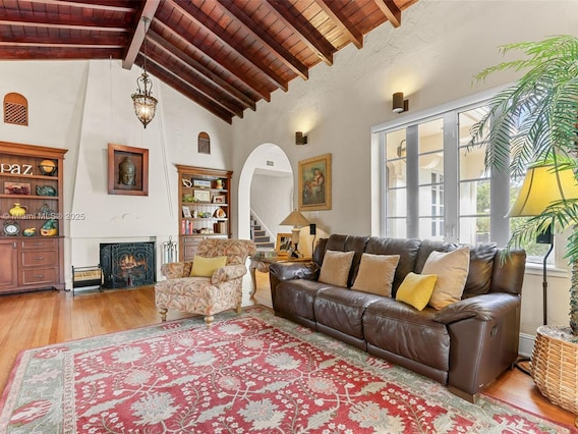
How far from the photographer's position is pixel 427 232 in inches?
141

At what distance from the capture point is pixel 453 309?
2128 mm

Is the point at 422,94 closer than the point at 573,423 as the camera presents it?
No

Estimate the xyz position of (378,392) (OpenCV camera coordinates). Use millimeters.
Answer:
(597, 1185, 2076)

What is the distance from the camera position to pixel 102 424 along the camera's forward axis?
5.69ft

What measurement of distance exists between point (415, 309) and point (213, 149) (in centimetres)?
552

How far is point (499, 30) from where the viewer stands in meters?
2.85

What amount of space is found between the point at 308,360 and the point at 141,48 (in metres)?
5.57

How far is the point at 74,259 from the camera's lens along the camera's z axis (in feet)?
16.5

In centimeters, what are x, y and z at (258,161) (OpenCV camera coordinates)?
(-68, -123, 674)

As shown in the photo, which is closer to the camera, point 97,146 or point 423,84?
point 423,84

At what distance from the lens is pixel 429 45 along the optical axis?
3.36 meters

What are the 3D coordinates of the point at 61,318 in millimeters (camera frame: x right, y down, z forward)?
(-2823, 1255, 3690)

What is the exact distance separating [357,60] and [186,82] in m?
3.44

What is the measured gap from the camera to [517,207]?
2.17 meters

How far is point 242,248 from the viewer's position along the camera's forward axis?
4.11 meters

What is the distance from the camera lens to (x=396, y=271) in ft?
10.1

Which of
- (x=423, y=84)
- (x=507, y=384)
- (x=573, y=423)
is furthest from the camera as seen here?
(x=423, y=84)

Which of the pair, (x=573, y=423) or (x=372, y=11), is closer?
(x=573, y=423)

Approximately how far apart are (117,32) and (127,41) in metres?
0.21

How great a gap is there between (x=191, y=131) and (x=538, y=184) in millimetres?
5931

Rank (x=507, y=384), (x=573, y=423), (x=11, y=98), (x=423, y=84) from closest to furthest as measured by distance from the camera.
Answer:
(x=573, y=423) < (x=507, y=384) < (x=423, y=84) < (x=11, y=98)

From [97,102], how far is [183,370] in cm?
496
